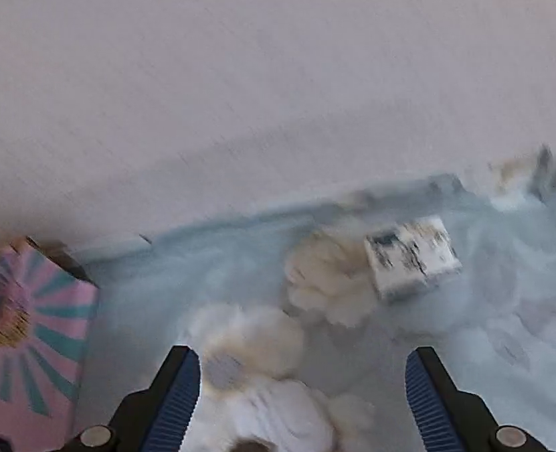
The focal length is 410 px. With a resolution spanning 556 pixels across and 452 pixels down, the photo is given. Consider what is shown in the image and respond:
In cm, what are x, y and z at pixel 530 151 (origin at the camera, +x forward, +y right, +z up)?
(24.9, 17.7, 5.5)

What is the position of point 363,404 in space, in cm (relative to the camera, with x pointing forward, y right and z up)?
(22.4, 5.0, -10.5)

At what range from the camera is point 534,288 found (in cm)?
21.8

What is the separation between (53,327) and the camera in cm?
30.3

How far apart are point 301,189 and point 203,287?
108 mm

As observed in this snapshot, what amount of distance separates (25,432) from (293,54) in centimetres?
32.2

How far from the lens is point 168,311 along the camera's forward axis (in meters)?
0.319

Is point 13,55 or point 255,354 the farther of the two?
point 255,354

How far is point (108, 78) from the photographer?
215 millimetres

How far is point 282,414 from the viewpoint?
0.781 ft

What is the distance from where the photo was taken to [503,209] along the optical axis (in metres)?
0.255

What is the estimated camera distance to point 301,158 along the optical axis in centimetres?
26.6

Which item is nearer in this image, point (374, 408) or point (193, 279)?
point (374, 408)

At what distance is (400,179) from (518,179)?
0.293ft

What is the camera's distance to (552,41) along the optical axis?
0.586 ft

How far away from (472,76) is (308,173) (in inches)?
4.92

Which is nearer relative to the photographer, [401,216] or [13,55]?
[13,55]

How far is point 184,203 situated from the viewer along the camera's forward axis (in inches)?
11.82

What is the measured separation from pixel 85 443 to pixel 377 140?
23.1 cm

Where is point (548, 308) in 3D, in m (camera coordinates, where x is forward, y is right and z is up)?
(0.208, 0.164, -0.049)

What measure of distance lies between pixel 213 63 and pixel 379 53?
0.293 ft
